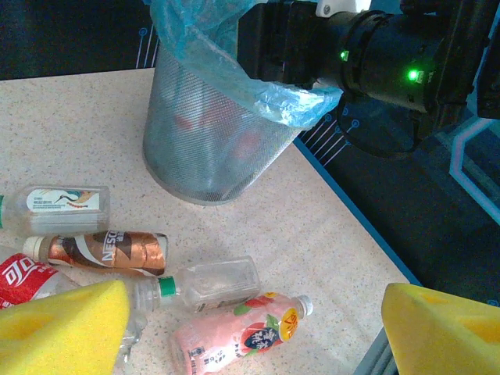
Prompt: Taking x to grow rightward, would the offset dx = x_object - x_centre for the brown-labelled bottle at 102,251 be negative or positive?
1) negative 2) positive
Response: 1)

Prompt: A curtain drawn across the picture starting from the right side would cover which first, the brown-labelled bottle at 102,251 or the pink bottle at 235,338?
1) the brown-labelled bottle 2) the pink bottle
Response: 2)

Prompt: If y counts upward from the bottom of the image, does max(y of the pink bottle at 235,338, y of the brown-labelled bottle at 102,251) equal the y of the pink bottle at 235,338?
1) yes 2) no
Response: 2)

